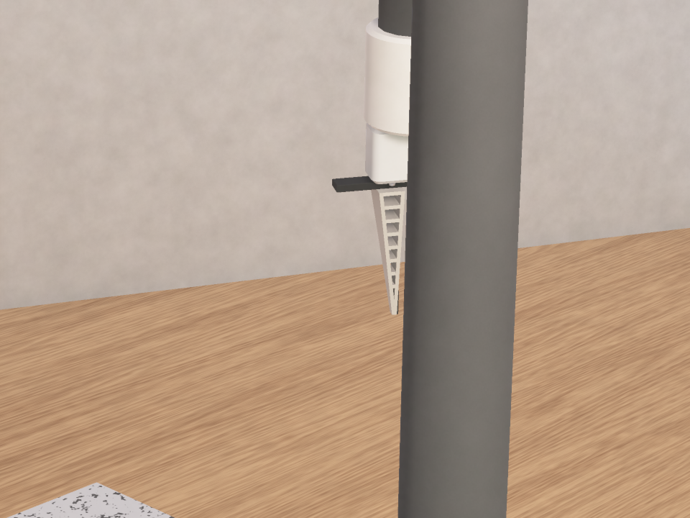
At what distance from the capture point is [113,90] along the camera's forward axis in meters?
3.84

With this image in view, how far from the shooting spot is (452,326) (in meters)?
0.88

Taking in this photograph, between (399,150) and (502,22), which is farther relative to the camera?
(399,150)

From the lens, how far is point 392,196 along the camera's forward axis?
1.42 m

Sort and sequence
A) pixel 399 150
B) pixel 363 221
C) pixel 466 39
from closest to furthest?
1. pixel 466 39
2. pixel 399 150
3. pixel 363 221

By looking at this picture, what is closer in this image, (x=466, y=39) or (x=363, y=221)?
(x=466, y=39)

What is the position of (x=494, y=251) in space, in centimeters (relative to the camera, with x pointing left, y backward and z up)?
(-7.0, -87.1, 0.4)

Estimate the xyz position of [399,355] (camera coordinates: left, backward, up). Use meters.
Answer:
(-0.107, -3.675, -0.189)

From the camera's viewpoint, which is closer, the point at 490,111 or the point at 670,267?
the point at 490,111

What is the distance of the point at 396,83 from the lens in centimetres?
134.7

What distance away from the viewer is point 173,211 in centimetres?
397.1

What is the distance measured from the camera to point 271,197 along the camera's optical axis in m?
4.06

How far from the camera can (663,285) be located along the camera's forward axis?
4113 millimetres

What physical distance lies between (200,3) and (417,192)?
304.7cm

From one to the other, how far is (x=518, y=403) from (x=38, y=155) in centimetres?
112.1

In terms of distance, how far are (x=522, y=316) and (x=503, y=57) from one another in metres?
3.08

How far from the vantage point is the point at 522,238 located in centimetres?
435.0

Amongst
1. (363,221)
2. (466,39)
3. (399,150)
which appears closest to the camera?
(466,39)

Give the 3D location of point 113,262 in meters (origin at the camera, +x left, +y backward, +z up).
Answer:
(0.490, -3.950, -0.008)

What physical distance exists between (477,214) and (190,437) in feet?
8.05

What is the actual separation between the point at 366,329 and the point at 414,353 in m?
2.92

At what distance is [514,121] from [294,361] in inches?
109.63

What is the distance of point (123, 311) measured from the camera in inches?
152.79
